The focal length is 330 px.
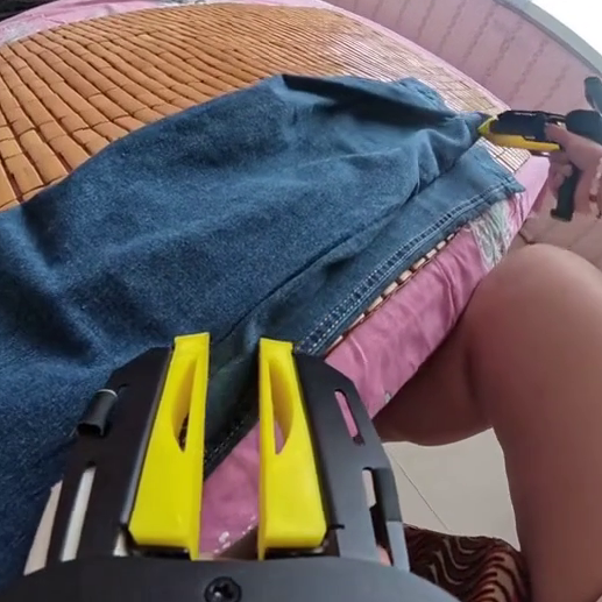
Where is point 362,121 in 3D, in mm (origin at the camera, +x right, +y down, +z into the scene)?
(84, -224, 385)

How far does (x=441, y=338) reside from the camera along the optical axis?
1.085 feet

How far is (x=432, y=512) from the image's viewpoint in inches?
30.56

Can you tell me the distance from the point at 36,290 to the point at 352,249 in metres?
0.225

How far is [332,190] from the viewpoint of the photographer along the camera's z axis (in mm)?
283

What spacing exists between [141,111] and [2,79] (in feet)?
1.071

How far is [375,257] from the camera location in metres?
0.272

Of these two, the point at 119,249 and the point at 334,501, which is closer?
the point at 334,501

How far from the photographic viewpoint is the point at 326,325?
221 millimetres

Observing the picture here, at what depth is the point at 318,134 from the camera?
337mm

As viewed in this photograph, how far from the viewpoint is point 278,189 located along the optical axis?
10.20 inches

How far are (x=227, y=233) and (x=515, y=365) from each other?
28.3cm

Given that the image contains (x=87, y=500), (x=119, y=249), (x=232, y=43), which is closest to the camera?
(x=87, y=500)

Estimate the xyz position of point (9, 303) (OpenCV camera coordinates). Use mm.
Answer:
(-177, -3, 150)

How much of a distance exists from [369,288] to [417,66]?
3.036 ft

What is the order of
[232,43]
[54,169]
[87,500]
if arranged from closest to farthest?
[87,500] < [54,169] < [232,43]

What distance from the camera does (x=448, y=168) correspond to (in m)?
0.417

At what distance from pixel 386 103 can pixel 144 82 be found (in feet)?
1.082

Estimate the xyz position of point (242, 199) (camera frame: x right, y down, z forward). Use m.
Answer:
(-0.042, -0.077, 0.242)

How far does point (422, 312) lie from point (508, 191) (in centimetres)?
35.0

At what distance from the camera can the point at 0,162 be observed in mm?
232

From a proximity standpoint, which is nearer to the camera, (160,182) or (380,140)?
(160,182)

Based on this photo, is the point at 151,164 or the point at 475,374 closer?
the point at 151,164
